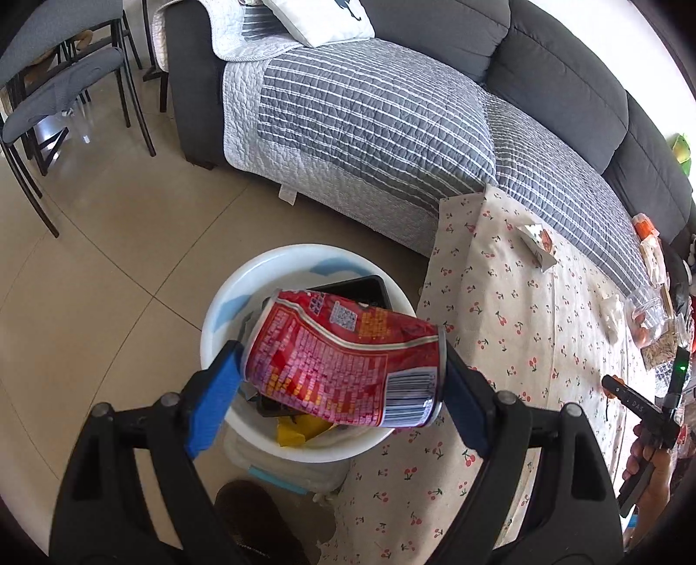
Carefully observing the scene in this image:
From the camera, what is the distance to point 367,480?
0.782 ft

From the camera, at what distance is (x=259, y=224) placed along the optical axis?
622 mm

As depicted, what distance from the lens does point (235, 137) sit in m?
0.506

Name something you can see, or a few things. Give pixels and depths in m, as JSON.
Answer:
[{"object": "striped quilt", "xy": [369, 121], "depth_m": 0.383}, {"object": "black tray", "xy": [352, 286], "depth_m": 0.236}, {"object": "crushed red can", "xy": [330, 343], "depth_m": 0.105}, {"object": "white bin", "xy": [300, 257], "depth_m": 0.243}]

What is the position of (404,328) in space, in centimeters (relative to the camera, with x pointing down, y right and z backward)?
(2.4, 2.9, -11.1)

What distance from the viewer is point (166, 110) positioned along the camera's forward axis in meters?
0.841

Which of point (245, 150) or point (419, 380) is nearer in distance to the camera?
point (419, 380)

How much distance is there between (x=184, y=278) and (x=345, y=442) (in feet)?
1.638

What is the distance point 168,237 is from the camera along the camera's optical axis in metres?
0.560

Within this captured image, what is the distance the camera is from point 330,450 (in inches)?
6.73

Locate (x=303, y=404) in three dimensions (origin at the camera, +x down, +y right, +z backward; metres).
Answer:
(0.051, -0.013, -0.096)

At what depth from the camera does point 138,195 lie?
0.604 metres

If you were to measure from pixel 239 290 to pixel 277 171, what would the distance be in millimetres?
402

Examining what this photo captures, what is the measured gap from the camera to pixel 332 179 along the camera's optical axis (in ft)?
1.672

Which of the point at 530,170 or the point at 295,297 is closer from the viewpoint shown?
the point at 295,297

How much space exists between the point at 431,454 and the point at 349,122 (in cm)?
46.8

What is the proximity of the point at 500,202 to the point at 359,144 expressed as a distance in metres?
0.249

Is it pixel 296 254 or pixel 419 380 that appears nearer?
pixel 419 380
